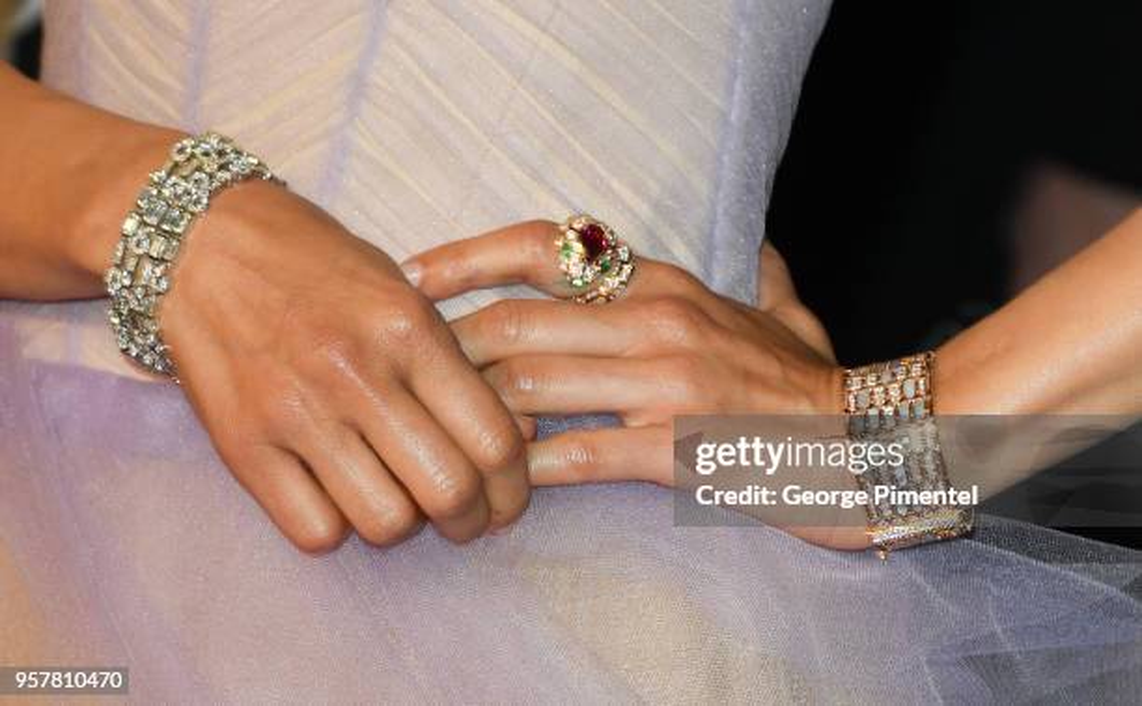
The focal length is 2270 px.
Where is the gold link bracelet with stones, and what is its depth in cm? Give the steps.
Pixel: (167, 238)
Edges: (120, 350), (213, 133)
Span in pixels = sqrt((213 - 120)^2 + (350 - 133)^2) = 236 px
Real span: about 7.7 cm
Distance from the camera = focal length * real span / span in pixels = 2270 * 7.7 / 236 = 74.1 cm
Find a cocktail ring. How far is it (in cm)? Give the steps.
Pixel: (594, 260)
Edges: (573, 215), (612, 299)
Span in pixels = sqrt((612 - 573)^2 + (299 - 215)^2) = 93 px
Real span: about 3.2 cm
Distance from the camera = focal length * real span / span in pixels = 2270 * 3.2 / 93 = 78.1 cm
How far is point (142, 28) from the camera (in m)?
0.807
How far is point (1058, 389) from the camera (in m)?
0.760
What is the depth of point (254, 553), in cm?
71.9
